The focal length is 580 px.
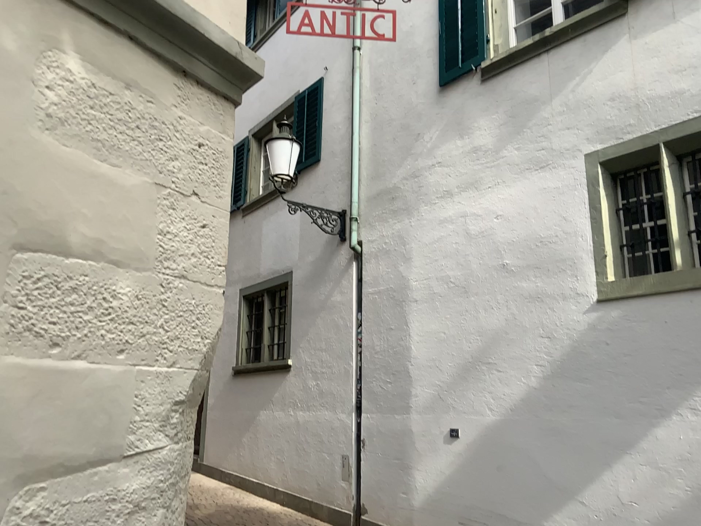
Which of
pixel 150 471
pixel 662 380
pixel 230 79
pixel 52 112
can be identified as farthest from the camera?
pixel 662 380

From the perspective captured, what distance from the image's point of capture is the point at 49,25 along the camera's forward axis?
5.37 ft

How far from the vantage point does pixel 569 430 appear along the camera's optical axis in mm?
4742

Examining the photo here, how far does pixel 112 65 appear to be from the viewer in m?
1.79

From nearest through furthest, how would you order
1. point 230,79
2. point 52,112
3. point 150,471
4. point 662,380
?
point 52,112 → point 150,471 → point 230,79 → point 662,380

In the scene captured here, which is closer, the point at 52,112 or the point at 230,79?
the point at 52,112

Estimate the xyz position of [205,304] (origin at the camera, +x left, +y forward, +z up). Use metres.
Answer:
(0.48, 2.00, -0.14)

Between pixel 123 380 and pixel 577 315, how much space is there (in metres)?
4.03

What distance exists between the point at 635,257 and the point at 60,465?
4.31m

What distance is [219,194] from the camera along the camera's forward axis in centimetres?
213

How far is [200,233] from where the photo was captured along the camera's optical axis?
2.03m

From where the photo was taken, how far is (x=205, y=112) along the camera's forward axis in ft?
6.95

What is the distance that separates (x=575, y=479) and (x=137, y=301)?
4129mm

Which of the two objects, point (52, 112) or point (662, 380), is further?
point (662, 380)

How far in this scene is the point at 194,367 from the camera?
191cm

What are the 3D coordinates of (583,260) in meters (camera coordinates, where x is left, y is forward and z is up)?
(-1.97, 4.82, 0.02)

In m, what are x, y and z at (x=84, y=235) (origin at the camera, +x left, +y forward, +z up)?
(0.74, 1.65, 0.08)

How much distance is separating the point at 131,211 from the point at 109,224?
0.09m

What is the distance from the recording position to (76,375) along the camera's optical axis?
158 centimetres

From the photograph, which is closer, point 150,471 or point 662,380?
point 150,471

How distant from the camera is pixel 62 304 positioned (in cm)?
158

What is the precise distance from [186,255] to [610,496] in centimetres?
396

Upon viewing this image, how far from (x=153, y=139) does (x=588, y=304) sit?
3.95m
